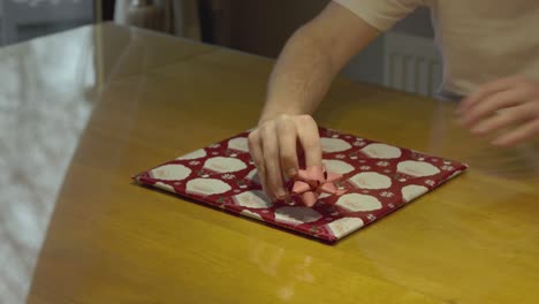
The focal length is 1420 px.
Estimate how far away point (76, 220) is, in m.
1.88
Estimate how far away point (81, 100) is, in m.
2.35
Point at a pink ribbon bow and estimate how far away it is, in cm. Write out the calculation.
Location: (316, 184)
Endpoints: (293, 188), (341, 176)
Apparent size = sqrt((341 - 293)^2 + (188 - 176)^2) = 49 px
Physical size ≈ 6.5 cm
Distance = focal length * physical size / apparent size = 1420 * 6.5 / 49 = 188.4 cm
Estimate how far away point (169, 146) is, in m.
2.13
